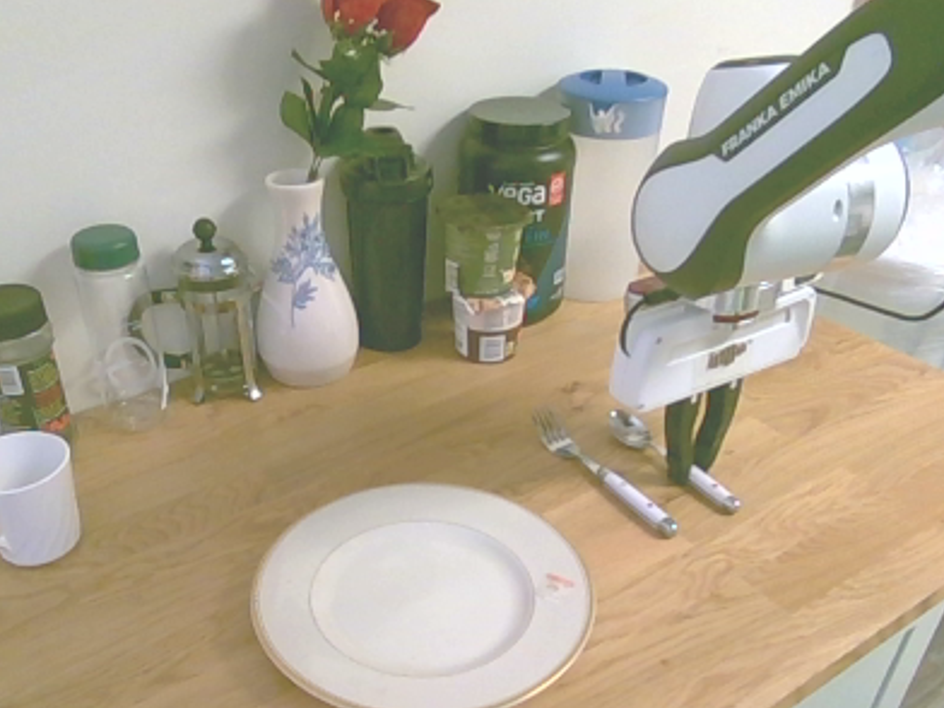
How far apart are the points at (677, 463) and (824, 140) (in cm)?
38.3
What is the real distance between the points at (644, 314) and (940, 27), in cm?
31.4
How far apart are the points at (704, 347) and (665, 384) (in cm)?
4.5
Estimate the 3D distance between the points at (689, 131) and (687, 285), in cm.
15.9
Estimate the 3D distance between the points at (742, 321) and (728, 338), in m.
0.027
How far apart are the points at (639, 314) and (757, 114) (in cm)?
21.7
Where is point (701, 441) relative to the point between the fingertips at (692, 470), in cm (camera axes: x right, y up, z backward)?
0.8, 2.6, 0.3
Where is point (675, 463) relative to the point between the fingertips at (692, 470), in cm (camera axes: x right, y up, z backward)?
-2.2, 0.6, 2.1
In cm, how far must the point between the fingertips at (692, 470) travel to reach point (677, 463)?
3.2
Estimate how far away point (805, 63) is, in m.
0.483
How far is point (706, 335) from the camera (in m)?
0.751
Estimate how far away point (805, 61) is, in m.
0.483
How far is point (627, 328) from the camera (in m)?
0.720
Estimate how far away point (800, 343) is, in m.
0.811
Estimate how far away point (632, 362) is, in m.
0.730
